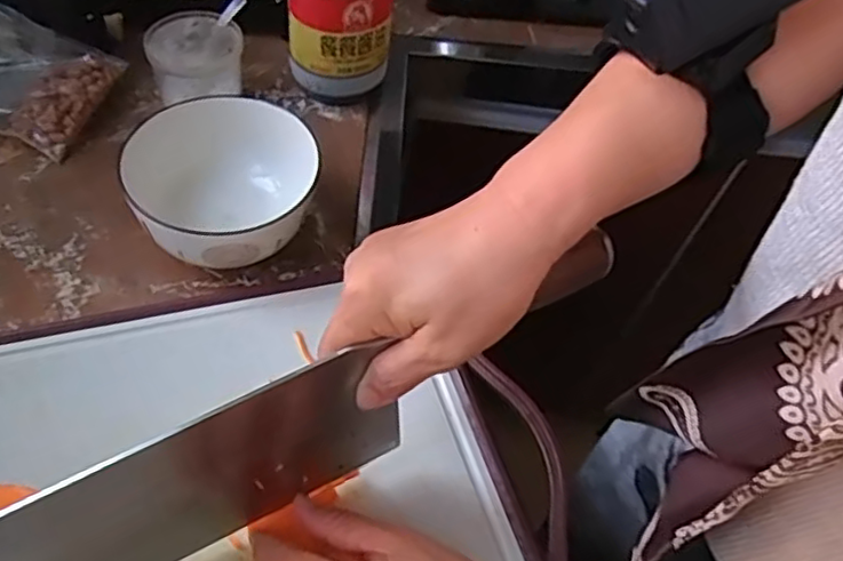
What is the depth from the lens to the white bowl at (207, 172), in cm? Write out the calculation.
Edges: (118, 175), (319, 175)
Actual size across the line of sight ≈ 14.7 cm
Size in pixels = 319 - 118 = 201 px
Focal length ≈ 710 px
Distance from the camera = focal length × actual size / size in pixels = 710 × 14.7 / 201 = 51.9 cm
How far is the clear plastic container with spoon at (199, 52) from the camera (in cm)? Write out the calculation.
Edges: (142, 46), (243, 46)
Actual size across the line of sight ≈ 8.8 cm
Size in pixels = 243 - 142 = 101 px
Distance from the camera = focal length × actual size / size in pixels = 710 × 8.8 / 101 = 61.9 cm
